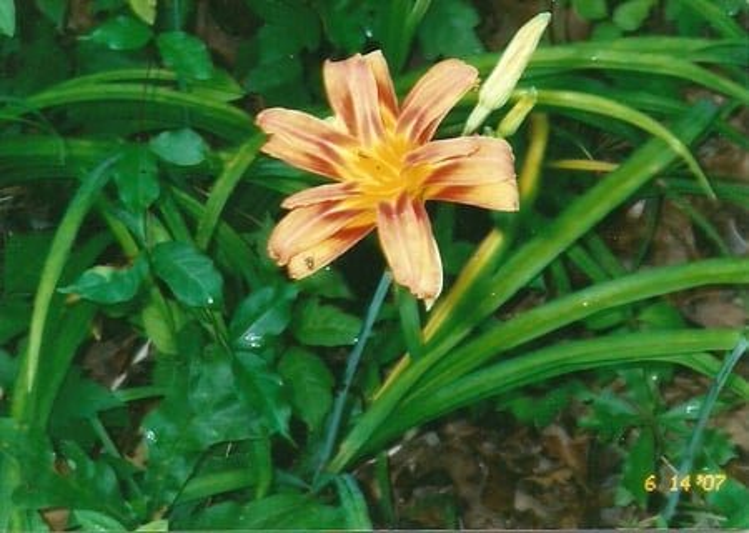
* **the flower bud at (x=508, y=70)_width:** 1 centimeter
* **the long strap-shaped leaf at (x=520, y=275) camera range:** 92 centimeters
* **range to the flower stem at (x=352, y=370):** 93 centimeters
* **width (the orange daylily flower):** 11 centimeters
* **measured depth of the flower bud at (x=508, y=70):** 88 centimeters
